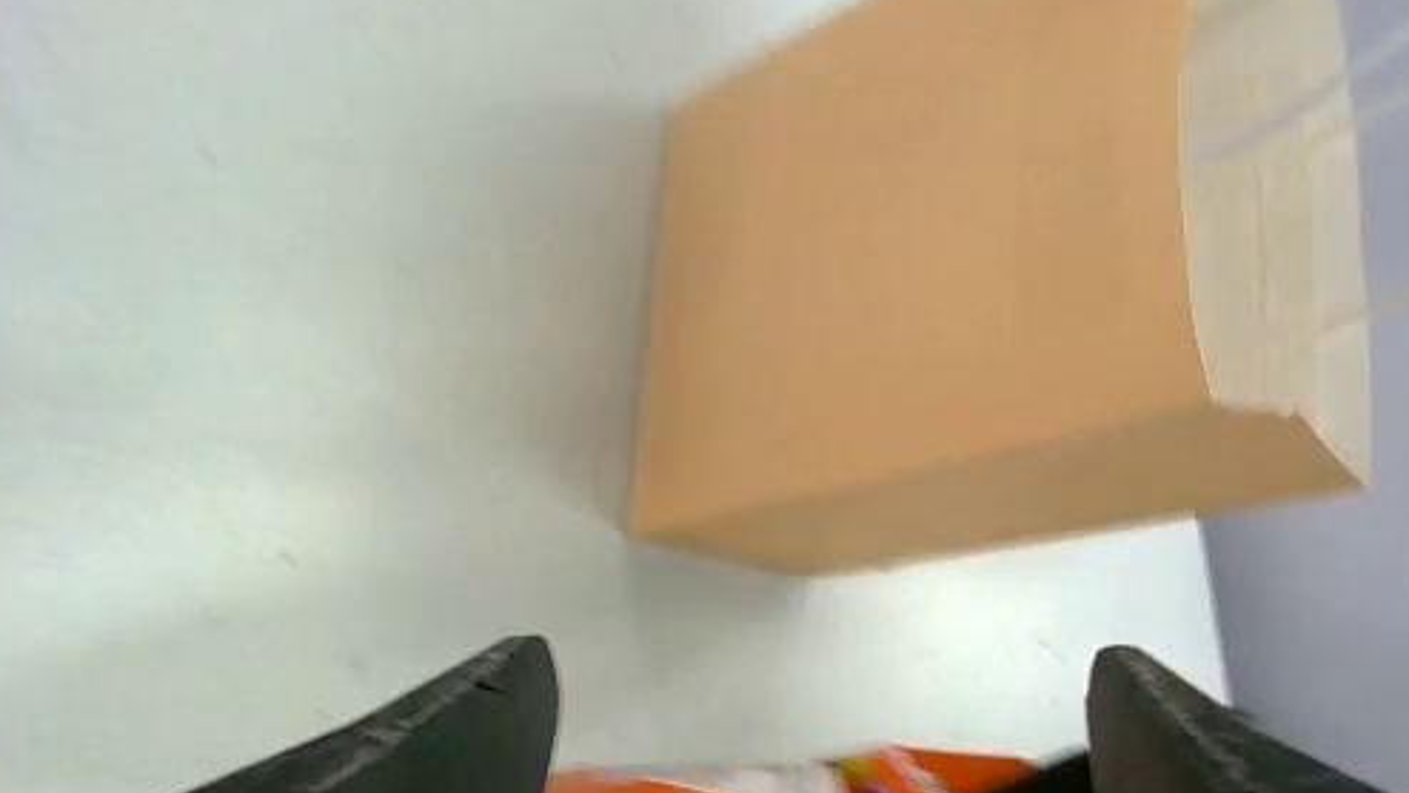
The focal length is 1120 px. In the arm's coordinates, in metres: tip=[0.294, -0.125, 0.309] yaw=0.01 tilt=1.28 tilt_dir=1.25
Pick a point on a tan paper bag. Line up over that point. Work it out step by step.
Tan paper bag: pixel (945, 323)
Spot straight below the gripper: (151, 753)
Error right in the picture ≈ 0.155 m
Error up in the picture ≈ 0.135 m
Picture right, in the arm's axes = (cos(yaw), sin(yaw)) = (cos(0.01), sin(0.01)) = (1.000, 0.010)
Picture up, in the arm's axes = (-sin(yaw), cos(yaw)) = (-0.010, 1.000)
Move = error right · picture right + error up · picture up = 0.155 · (1.000, 0.010) + 0.135 · (-0.010, 1.000) = (0.154, 0.137) m
Target = tip + move = (0.294, -0.125) + (0.154, 0.137) = (0.448, 0.012) m
Length of the move = √(0.154² + 0.137²) = 0.206 m
Lined up already (within 0.02 m)? 0.206 ≥ 0.02, so no
